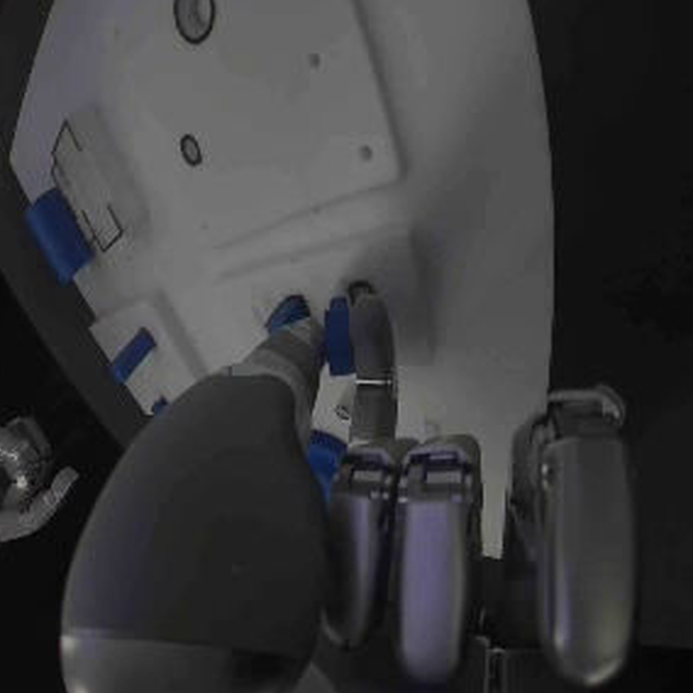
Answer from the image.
more remote of point (411, 315) and point (345, 150): point (411, 315)
point (118, 340) farther than point (345, 103) by: 15.7 centimeters
proximity winner point (491, 164) vs point (442, 359): point (491, 164)
